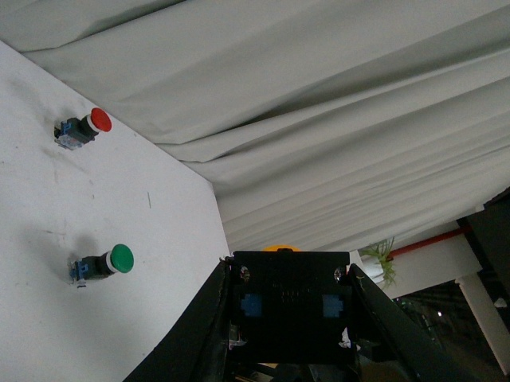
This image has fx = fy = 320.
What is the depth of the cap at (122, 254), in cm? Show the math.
True size ≈ 3.5 cm
Opposite edges: (122, 244), (122, 272)
Size in pixels = 272 - 244 = 28 px
Distance = focal length * true size / size in pixels = 320 * 3.5 / 28 = 40.0 cm
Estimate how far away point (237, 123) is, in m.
0.746
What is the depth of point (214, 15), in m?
0.446
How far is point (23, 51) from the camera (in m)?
0.450
